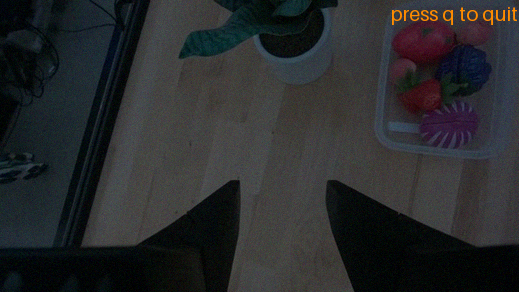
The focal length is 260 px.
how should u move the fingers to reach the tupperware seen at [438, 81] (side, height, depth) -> Right 0.185 meters, up 0.027 meters and forward 0.200 meters
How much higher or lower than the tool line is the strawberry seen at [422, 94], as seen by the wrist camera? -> Up 0.013 meters
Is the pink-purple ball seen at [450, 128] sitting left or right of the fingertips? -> Right
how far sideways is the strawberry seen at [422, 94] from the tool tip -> Right 0.165 meters
